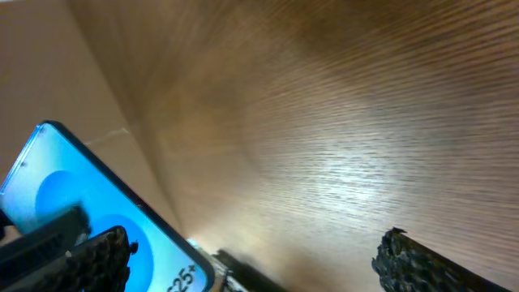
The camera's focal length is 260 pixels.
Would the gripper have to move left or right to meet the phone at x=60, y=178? left
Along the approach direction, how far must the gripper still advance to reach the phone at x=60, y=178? around 7.3cm
